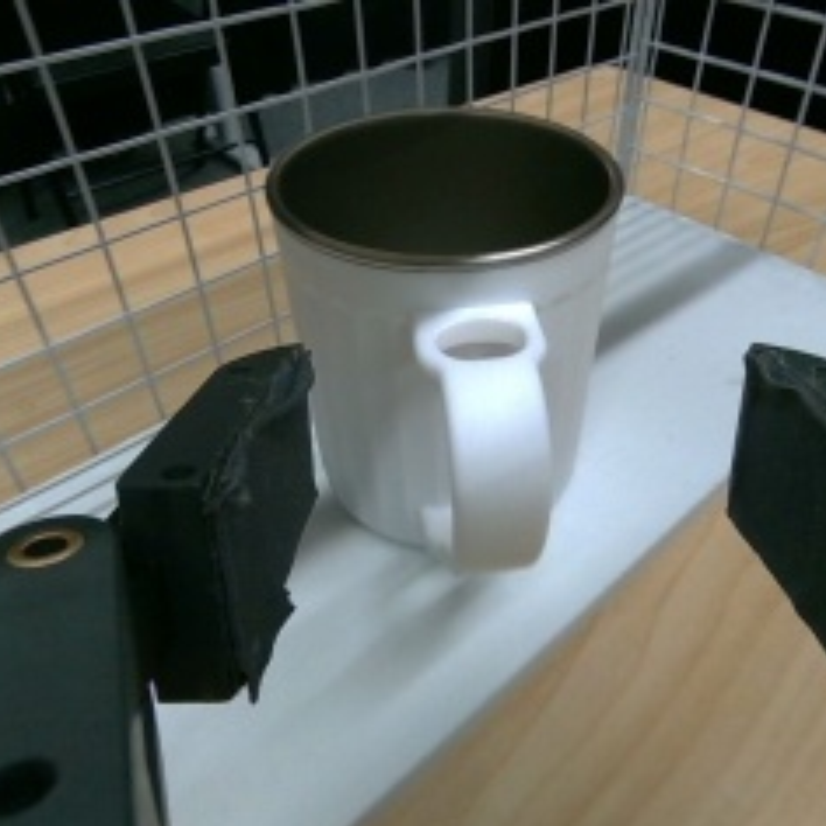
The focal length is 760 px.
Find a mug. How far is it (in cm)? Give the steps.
Position in the image: (442, 208)
Endpoints: (384, 534), (458, 110)
Span in the image = sqrt((458 - 384)^2 + (534 - 110)^2) = 430 px
Physical span: about 12.3 cm
Distance from the camera = focal length * physical span / span in the image = 760 * 12.3 / 430 = 21.7 cm
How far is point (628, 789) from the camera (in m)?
0.191
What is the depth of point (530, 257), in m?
0.157
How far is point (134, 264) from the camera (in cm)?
36.8
